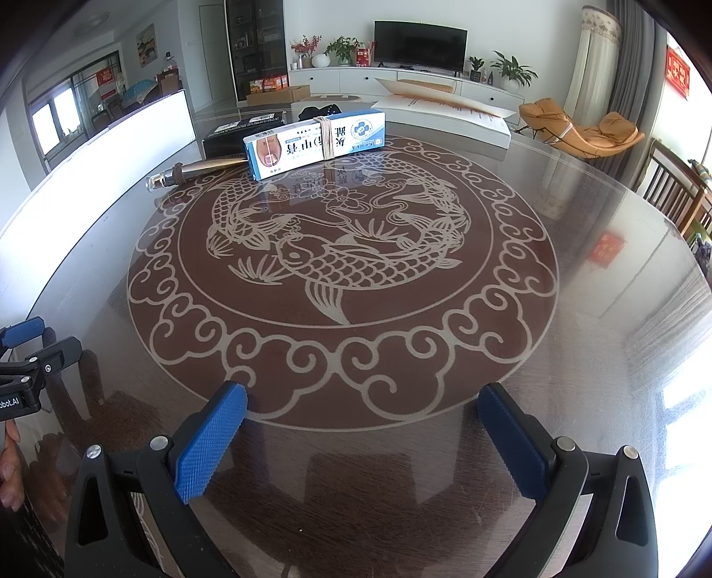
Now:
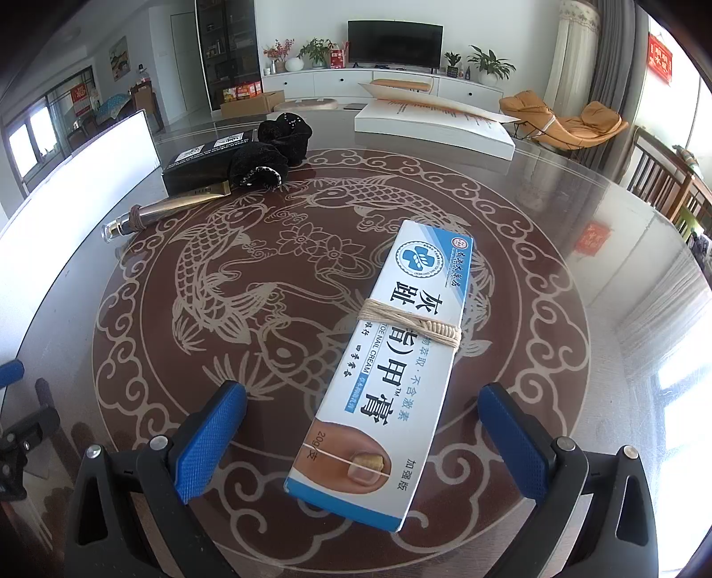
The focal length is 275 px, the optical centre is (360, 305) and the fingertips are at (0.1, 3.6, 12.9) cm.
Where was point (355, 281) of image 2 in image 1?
[356, 215]
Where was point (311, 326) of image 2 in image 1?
[318, 239]
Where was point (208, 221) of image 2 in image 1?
[241, 177]
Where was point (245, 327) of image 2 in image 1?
[267, 240]
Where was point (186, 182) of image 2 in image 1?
[223, 149]
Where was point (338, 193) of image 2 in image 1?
[350, 161]
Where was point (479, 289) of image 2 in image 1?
[455, 227]
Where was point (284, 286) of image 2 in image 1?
[300, 216]
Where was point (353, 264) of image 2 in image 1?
[356, 205]
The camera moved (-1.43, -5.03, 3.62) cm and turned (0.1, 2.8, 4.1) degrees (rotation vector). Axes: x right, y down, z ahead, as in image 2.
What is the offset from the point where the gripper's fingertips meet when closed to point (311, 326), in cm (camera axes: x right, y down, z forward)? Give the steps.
Same point in image 1: (318, 239)
Lens distortion: small
Without the rotation = (318, 239) rotated by (-0.1, -2.8, -4.1) degrees = (300, 243)
Parallax in y = 243 - 326 = -83 px
Pixels from centre = 243 - 305 = -62 px
Depth = (focal length * move down - pixels from centre * move ahead) / parallax = (275 * (-5.03) - (-62) * 3.62) / (-83) = (-1383.25 - (-224.44)) / (-83) = -1158.81 / (-83) = 14.0 cm
Right of the camera = (x - centre x) * depth / focal length = (311 - 360) * 14.0 / 275 = -2.5 cm
Down from the camera = (y - centre y) * depth / focal length = (326 - 305) * 14.0 / 275 = 1.1 cm
Offset = (right, down, depth) - fingertips = (-2.5, 1.1, 14.0) - (0.1, 3.6, 12.9) = (-2.6, -2.5, 1.1) cm
Between the fingers? no
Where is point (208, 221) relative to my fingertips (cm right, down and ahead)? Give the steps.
Same point in image 1: (241, 177)
Lens distortion: too large to triangulate
Depth by eye ~ 19.3 cm
Right of the camera ~ -12.6 cm
Down from the camera ~ -6.9 cm
Offset = (right, down, depth) - fingertips = (-12.6, -6.9, 19.3) - (0.1, 3.6, 12.9) = (-12.7, -10.5, 6.4) cm
Between the fingers? no
